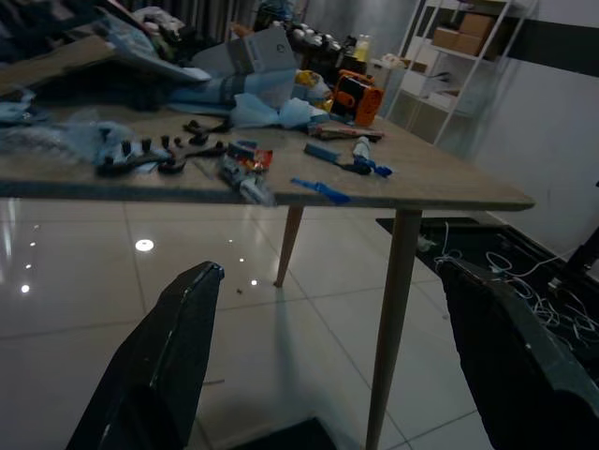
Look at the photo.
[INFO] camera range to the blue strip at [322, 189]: 42.7 cm
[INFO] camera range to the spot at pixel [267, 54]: 58.4 cm
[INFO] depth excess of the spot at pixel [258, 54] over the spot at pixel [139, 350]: 51.8 cm
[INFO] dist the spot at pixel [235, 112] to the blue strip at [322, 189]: 20.8 cm
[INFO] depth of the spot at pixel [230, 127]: 53.0 cm
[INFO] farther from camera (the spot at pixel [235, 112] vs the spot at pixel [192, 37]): the spot at pixel [192, 37]
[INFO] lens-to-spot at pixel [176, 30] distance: 70.2 cm
